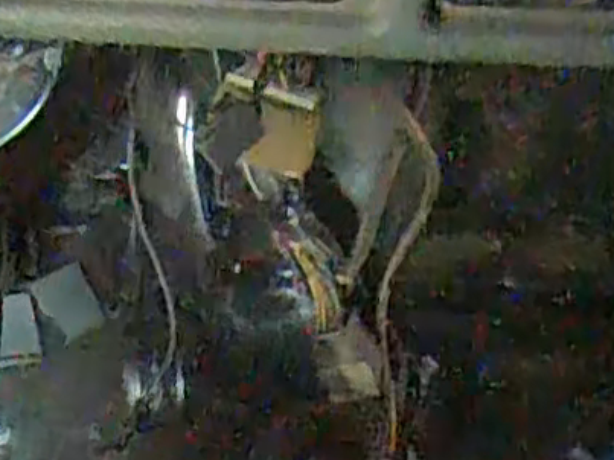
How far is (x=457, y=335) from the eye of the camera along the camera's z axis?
56.5 cm

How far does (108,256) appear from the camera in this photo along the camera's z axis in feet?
2.22

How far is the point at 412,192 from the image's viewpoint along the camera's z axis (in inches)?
20.58

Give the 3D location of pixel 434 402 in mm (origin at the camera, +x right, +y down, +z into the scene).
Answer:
(72, 99, 572)

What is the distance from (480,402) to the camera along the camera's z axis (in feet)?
1.87

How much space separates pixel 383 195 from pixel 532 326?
12.0 centimetres

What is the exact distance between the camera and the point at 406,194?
52.4 centimetres

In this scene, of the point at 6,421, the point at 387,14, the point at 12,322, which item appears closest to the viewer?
the point at 387,14

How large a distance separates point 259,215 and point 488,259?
0.13m

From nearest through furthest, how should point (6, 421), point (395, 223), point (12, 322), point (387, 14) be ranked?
1. point (387, 14)
2. point (395, 223)
3. point (6, 421)
4. point (12, 322)

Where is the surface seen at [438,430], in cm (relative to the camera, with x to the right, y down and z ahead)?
(7.4, 11.5, 57.4)

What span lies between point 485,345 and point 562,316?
0.04 metres

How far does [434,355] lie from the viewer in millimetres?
566

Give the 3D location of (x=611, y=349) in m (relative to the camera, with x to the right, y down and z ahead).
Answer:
(0.169, 0.067, 0.570)

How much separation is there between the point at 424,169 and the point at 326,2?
27.0cm

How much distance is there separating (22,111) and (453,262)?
0.28 m

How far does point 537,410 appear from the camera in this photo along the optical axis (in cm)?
57.4

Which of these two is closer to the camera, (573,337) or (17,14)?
(17,14)

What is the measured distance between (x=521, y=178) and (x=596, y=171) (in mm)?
39

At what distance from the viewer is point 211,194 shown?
53.5 cm

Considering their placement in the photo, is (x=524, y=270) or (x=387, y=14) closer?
(x=387, y=14)

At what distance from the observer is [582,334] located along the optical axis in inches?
22.44

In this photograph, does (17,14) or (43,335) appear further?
(43,335)
